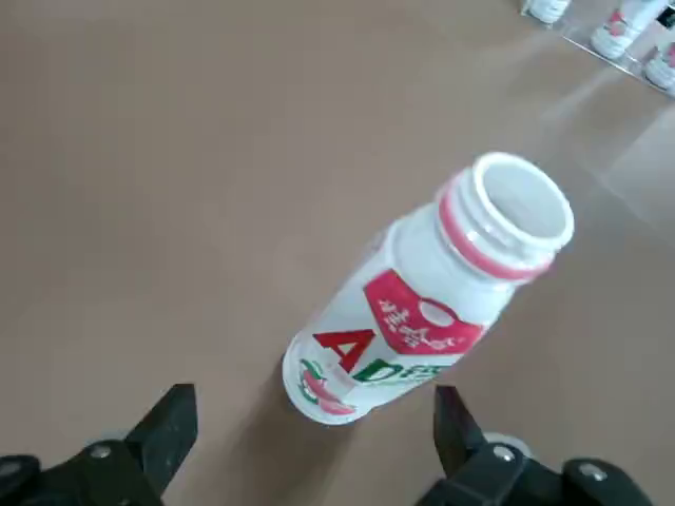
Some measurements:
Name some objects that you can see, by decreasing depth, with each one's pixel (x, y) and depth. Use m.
white plastic bottle: [630, 19]; 0.721 m
white plastic bottle: [430, 286]; 0.144 m

